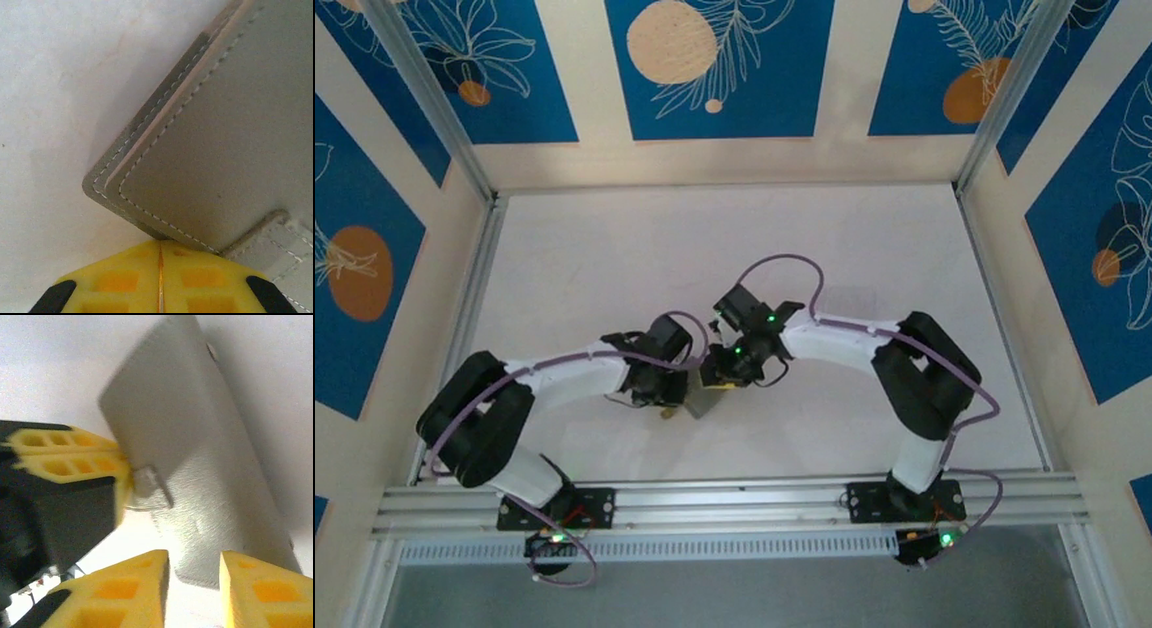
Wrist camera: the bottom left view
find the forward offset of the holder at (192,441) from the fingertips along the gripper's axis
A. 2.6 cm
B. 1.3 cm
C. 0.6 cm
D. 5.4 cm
A
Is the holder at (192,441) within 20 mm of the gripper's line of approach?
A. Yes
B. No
B
